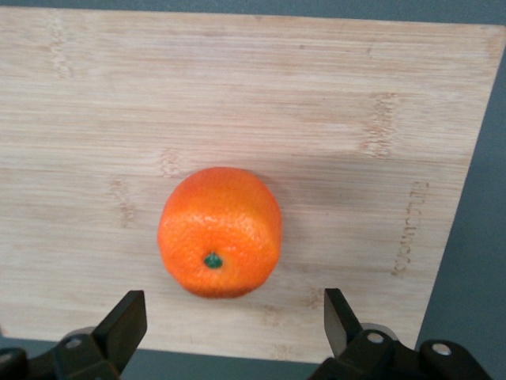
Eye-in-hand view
what's the side-to-side gap from the fingers to the orange at (220,231)
Answer in cm. Leave out the unit. Use signs: + is right.
-0.6
From the wrist camera's point of view, how high or low is the orange at (220,231) relative to the gripper's aim (cm)? Leave out the unit. Positive means down.
-4.6
Relative move from jaws to the board at (317,119) (cm)? Leave out the unit. Positive means right and down and forward.
[+4.6, -10.3, +2.0]
